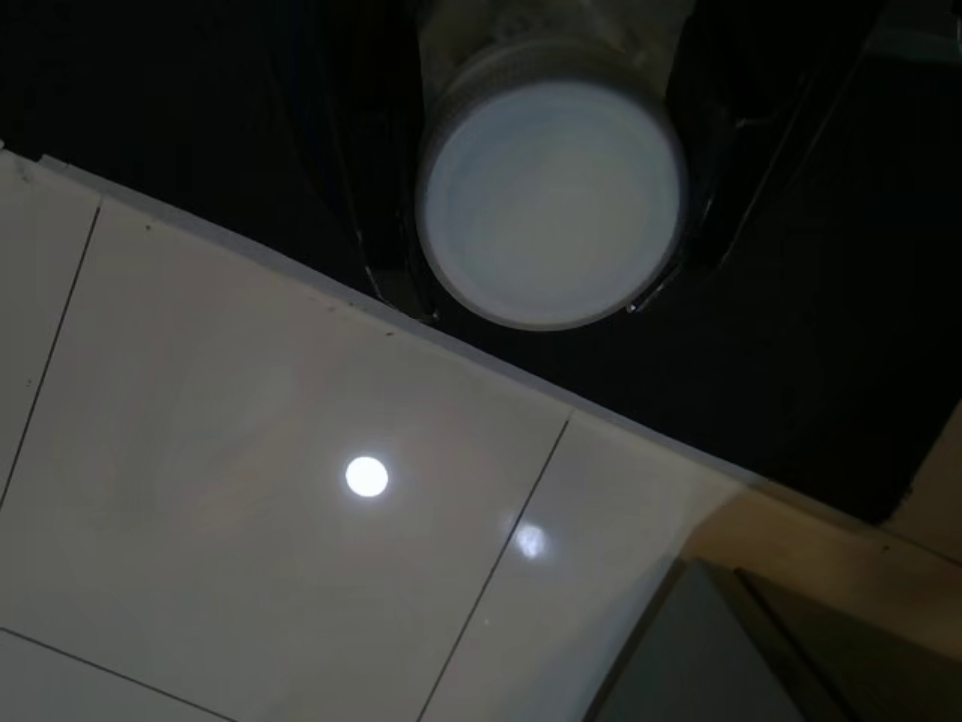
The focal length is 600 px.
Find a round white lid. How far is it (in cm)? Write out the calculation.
Location: (552, 187)
Opposite edges: (423, 204), (680, 204)
Apparent span = 680 - 423 = 257 px
Actual span: about 3.1 cm
Distance from the camera = focal length * actual span / apparent span = 600 * 3.1 / 257 = 7.2 cm
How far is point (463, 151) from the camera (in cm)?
6.9
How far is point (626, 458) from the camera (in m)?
0.747
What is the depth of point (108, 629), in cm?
81.2
